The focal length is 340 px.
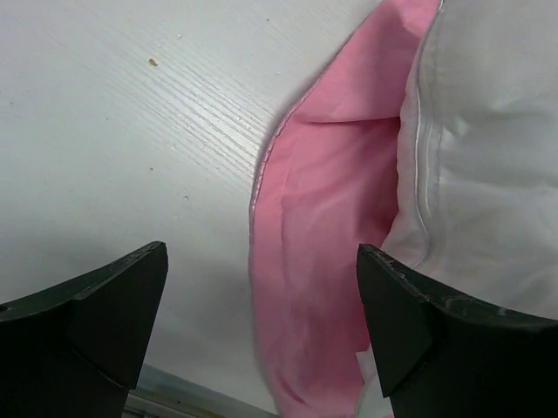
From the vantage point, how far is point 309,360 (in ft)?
1.048

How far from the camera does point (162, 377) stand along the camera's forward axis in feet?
0.919

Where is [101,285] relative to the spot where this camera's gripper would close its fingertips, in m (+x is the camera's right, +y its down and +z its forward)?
(-0.043, 0.004, -0.054)

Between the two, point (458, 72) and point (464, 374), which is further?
point (458, 72)

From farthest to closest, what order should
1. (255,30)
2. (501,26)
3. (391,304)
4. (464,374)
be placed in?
(255,30)
(501,26)
(391,304)
(464,374)

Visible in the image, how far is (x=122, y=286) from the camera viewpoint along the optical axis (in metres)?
0.107

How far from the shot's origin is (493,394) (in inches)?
2.39

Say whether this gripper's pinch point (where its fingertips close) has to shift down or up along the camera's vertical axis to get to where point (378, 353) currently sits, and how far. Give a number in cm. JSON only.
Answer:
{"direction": "down", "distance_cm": 3.3}

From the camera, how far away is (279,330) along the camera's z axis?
31.1 cm

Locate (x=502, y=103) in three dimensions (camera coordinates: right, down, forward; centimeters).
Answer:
(13.7, -6.5, 20.2)

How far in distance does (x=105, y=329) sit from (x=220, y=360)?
22.0 cm

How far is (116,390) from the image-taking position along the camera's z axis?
10.3cm

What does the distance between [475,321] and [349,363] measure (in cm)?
29.1

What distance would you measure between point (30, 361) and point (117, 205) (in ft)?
0.663

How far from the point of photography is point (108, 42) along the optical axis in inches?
9.51

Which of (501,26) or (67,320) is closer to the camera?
(67,320)

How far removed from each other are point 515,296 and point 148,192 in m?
0.248

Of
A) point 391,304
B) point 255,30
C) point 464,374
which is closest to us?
point 464,374

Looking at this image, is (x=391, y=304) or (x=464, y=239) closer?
(x=391, y=304)

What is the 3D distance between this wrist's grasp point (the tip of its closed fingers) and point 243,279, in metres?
0.152

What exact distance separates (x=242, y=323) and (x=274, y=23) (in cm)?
25.5

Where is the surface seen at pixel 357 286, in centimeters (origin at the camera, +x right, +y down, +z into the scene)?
(8.1, 7.2, 32.7)

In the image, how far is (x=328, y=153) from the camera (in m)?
0.310

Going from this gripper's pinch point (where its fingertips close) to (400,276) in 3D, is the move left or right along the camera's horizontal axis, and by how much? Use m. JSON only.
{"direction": "right", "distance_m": 0.044}

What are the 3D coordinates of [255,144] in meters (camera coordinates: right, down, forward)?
(-0.014, -0.056, 0.286)

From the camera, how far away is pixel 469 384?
65 millimetres

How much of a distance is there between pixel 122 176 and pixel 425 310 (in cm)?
23.3
